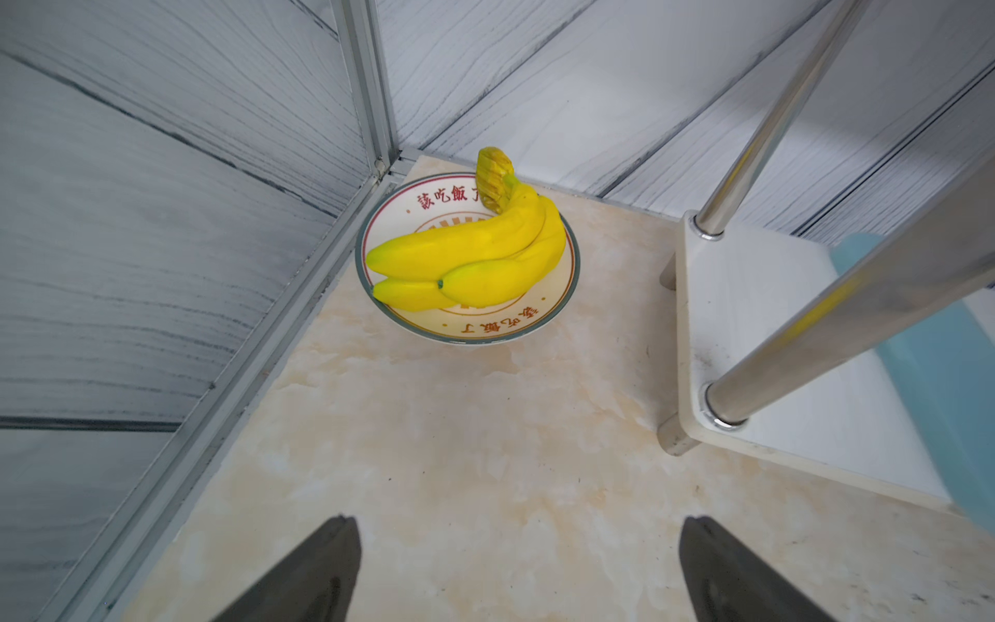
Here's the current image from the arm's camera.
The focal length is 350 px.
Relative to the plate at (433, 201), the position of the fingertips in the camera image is lower.
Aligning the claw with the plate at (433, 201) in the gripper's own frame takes 8 cm left and 4 cm up.
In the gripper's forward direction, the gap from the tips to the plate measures 30 cm.
